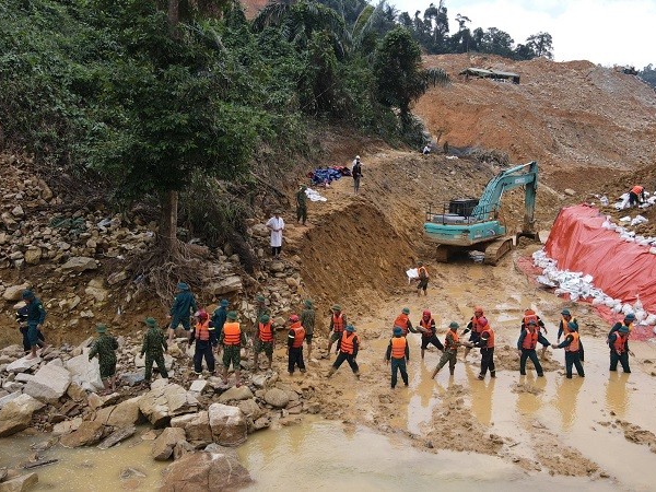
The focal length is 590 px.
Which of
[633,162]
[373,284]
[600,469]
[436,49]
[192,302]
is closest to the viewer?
[600,469]

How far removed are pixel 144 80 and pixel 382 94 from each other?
2014 cm

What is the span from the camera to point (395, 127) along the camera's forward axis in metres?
28.7

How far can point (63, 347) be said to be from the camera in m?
10.5

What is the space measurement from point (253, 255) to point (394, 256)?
5.88 metres

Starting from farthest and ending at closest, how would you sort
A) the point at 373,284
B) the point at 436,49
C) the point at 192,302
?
the point at 436,49
the point at 373,284
the point at 192,302

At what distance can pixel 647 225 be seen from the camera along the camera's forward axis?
1696 cm

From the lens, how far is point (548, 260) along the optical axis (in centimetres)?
1861

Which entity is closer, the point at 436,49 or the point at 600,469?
the point at 600,469

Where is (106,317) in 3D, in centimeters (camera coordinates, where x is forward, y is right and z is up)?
(1102, -405, -131)

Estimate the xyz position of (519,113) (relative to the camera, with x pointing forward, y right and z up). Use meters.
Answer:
(40.16, 13.11, 9.07)

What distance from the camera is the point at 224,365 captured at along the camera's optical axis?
10.1 m

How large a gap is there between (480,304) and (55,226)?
10278mm

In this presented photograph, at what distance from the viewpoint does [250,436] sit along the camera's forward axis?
29.0ft

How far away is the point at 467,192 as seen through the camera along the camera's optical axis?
2541cm

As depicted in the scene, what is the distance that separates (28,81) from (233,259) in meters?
6.12

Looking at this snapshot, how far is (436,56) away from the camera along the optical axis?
56.6 meters

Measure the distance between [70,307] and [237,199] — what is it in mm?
4683

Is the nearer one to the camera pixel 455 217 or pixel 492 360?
pixel 492 360

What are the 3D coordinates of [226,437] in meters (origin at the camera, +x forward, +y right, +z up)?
(8.56, -1.45, -2.75)

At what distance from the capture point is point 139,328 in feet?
36.1

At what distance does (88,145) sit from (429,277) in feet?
32.0
